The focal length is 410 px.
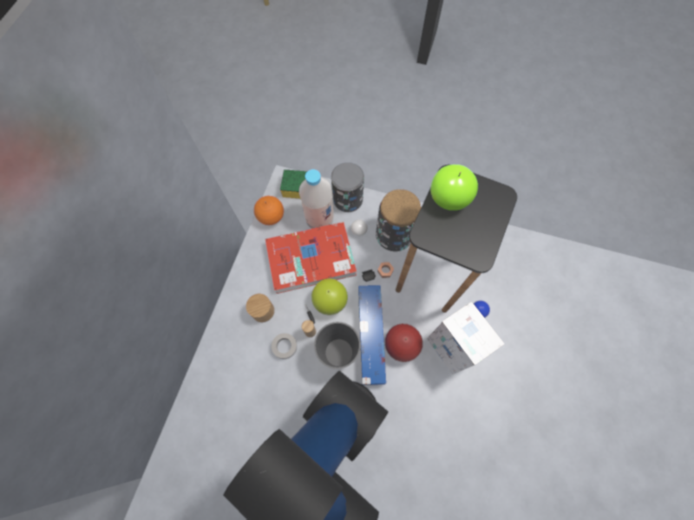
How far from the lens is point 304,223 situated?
99.0cm

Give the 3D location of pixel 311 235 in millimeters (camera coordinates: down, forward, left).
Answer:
(-57, 946, 81)

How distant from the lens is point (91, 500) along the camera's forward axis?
138.5cm

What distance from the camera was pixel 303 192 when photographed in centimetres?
85.8

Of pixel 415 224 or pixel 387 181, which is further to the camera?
pixel 387 181

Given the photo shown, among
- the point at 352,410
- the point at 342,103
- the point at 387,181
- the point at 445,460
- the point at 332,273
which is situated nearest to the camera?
the point at 352,410

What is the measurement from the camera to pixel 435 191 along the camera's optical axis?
0.635 metres

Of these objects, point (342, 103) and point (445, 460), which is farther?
point (342, 103)

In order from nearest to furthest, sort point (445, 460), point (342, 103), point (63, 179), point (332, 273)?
point (63, 179) < point (445, 460) < point (332, 273) < point (342, 103)

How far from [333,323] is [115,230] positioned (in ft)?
1.700

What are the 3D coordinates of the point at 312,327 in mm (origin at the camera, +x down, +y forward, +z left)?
(137, 837, 70)

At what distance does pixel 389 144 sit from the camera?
1890mm

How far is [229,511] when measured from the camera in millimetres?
774

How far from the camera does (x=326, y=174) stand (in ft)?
6.021

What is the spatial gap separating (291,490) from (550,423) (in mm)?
592

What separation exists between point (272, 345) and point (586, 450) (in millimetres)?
659

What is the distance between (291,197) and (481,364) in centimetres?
58.0

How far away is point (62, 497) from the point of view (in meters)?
0.957

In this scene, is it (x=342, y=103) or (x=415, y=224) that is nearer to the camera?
(x=415, y=224)

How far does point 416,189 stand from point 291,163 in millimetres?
577

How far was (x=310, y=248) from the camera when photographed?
93.5cm

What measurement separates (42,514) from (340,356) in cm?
129.4

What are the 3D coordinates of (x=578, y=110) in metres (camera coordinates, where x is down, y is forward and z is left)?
(-0.710, 1.946, -1.096)
